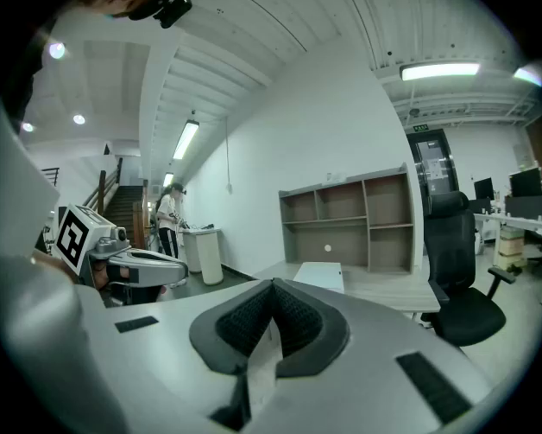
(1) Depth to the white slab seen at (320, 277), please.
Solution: 63.2 centimetres.
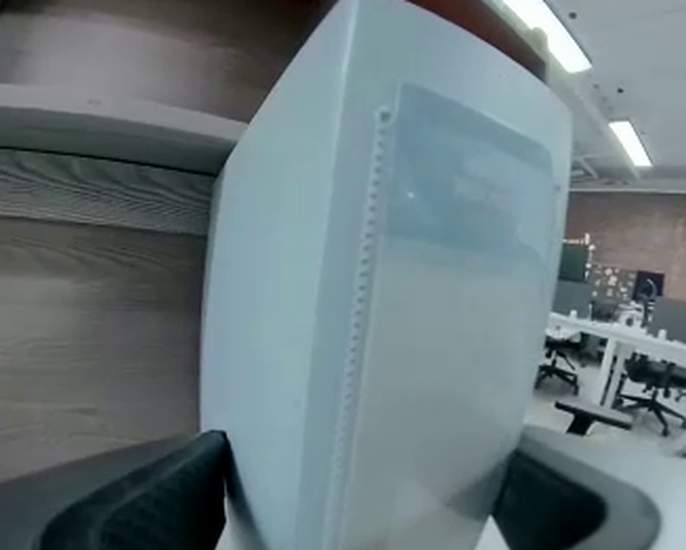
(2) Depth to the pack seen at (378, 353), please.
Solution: 5.3 centimetres.
